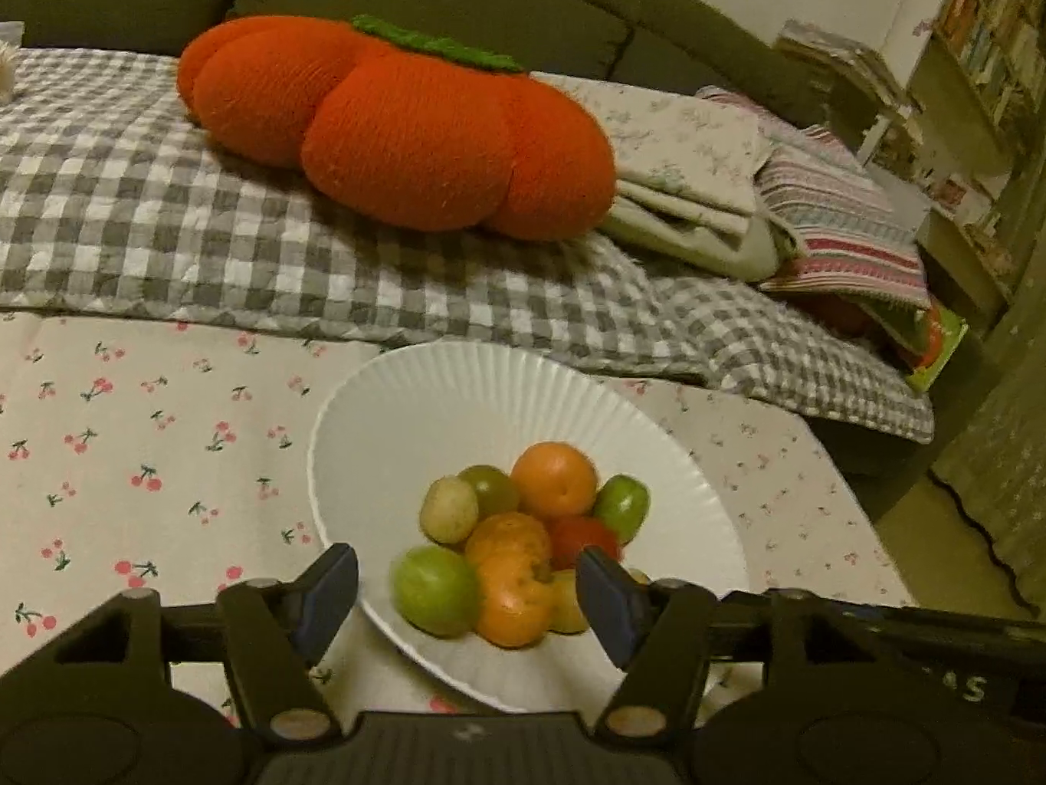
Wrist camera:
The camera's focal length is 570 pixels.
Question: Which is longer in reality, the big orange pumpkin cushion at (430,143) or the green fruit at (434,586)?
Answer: big orange pumpkin cushion

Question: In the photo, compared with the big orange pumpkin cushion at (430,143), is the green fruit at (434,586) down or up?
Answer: down

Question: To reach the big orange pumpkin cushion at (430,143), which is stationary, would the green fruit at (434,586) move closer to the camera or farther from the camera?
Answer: farther

